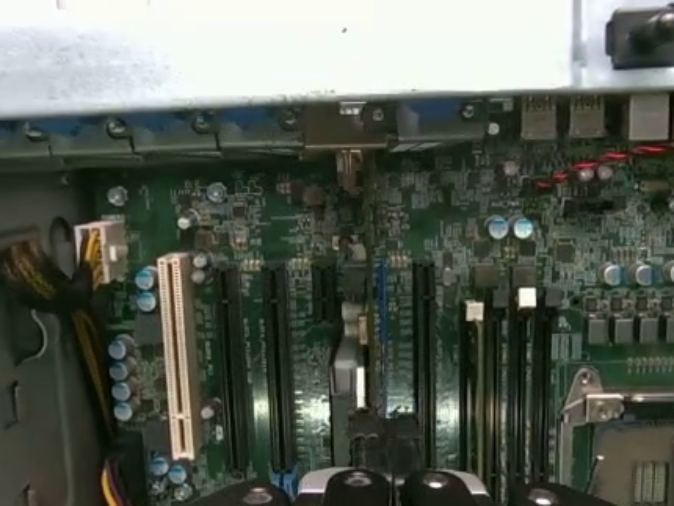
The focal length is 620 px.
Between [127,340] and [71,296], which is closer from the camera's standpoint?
[71,296]

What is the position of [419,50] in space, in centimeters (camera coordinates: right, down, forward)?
(1.3, -3.2, 9.9)

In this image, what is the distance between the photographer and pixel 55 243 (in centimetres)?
24.1

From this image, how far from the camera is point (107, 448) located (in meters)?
0.260

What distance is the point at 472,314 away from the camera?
0.236m

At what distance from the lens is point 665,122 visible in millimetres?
214

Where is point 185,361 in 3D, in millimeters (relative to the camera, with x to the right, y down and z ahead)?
(-62, 44, 253)

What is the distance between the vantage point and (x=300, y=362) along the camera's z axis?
26.2cm

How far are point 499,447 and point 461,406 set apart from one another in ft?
0.080

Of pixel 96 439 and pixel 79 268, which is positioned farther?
pixel 96 439

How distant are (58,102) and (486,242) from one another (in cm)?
18.3

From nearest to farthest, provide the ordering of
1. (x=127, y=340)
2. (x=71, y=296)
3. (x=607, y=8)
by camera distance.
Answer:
(x=607, y=8)
(x=71, y=296)
(x=127, y=340)

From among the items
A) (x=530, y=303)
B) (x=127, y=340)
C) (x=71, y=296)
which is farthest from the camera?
(x=127, y=340)

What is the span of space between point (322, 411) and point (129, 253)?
0.105 metres

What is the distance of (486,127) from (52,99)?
0.090 m

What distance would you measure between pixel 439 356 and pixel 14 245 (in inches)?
6.46

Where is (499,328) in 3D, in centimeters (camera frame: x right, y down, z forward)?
(6.6, 3.1, 25.1)

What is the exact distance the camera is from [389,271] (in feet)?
0.833

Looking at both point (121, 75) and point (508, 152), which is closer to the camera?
point (121, 75)

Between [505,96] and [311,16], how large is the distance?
34 millimetres

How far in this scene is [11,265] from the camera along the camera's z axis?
194mm

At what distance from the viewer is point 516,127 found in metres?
0.236

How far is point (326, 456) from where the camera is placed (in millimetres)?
266
